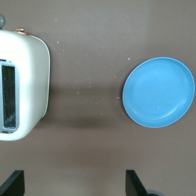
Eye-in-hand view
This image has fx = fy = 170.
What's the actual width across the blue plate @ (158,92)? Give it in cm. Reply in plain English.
The width across the blue plate @ (158,92) works out to 19.8 centimeters.
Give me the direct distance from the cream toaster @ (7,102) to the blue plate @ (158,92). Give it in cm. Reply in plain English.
Taking depth into account, the cream toaster @ (7,102) and the blue plate @ (158,92) are 39.5 centimeters apart.
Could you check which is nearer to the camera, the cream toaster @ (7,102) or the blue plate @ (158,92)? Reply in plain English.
When the cream toaster @ (7,102) and the blue plate @ (158,92) are compared by distance to the camera, the closer is the cream toaster.
